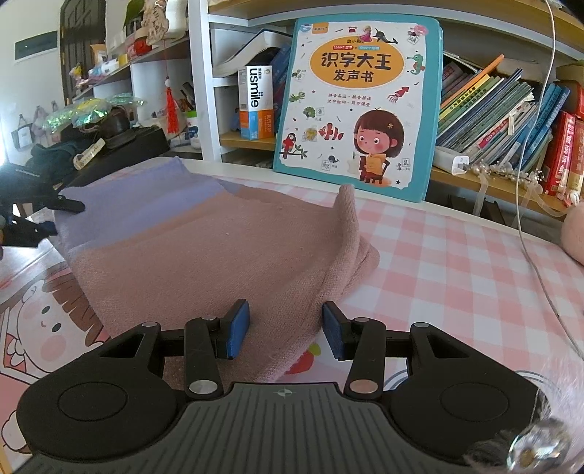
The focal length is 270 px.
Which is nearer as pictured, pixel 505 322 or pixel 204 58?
pixel 505 322

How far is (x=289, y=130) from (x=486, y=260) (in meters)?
0.339

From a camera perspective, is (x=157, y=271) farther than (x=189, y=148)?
No

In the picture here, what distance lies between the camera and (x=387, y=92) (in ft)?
1.041

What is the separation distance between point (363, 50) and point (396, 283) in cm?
33.6

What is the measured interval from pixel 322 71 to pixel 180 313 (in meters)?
0.390

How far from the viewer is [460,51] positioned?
0.337 meters

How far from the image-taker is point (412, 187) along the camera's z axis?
1.078 feet

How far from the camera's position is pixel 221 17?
1.323 feet

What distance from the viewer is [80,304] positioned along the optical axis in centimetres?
17.6

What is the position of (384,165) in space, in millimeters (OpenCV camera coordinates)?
(139, -105, 344)

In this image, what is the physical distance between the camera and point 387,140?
1.095 feet

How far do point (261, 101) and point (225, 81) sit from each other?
0.351ft

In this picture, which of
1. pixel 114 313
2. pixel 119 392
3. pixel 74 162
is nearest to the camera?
pixel 119 392

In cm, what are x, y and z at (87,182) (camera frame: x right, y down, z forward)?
(-45.2, -14.0, 50.6)

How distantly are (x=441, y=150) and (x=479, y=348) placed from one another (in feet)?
0.933

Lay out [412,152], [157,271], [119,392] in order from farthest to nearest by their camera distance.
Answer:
[412,152], [157,271], [119,392]

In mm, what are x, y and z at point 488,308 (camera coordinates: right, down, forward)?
(165, 53, 168)

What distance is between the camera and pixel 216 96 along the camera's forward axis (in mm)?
500

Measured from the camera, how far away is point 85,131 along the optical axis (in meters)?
0.590

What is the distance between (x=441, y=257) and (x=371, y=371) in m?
0.212

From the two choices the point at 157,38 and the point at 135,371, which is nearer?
the point at 135,371

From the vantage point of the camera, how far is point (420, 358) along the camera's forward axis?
0.064 metres
